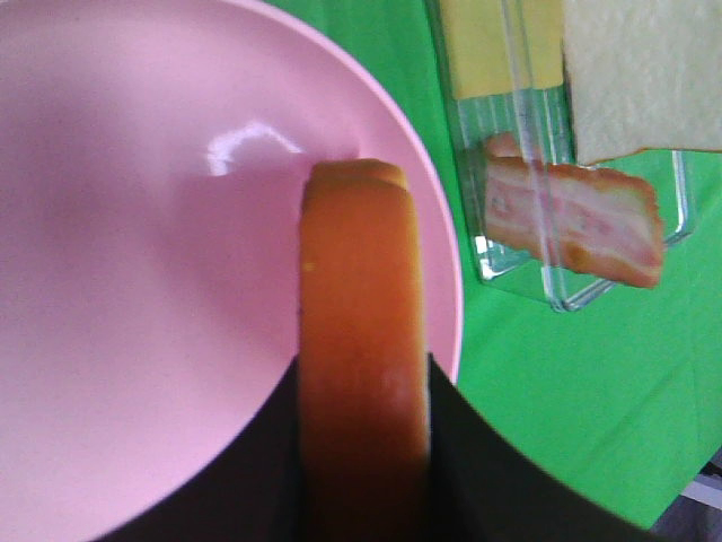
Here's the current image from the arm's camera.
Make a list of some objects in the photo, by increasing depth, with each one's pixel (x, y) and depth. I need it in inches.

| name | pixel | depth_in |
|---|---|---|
| white bread slice | [363, 399] | 3.0 |
| pink plate | [156, 156] | 6.8 |
| bacon slice | [604, 223] | 8.3 |
| clear plastic container | [538, 117] | 9.1 |
| yellow cheese slice | [474, 31] | 10.1 |
| white bread slice | [643, 75] | 11.1 |

